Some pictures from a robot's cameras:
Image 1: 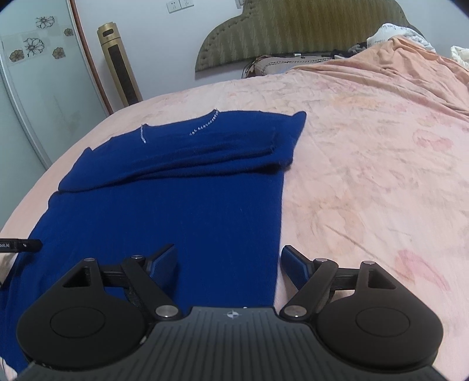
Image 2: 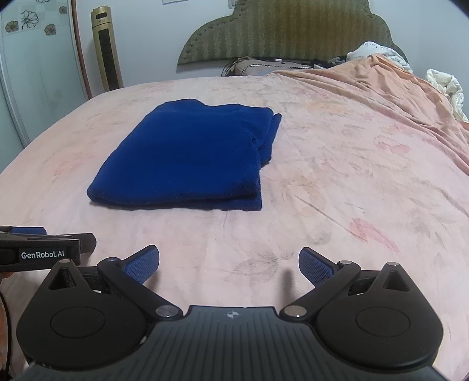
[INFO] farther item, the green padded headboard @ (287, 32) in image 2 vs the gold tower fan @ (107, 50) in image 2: the green padded headboard
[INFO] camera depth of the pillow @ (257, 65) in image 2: 104.9 cm
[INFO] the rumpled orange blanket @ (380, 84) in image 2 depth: 54.4 cm
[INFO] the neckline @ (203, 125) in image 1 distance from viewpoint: 37.9 cm
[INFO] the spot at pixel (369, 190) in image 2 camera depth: 23.7 cm
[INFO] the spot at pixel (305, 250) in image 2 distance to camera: 12.8 cm
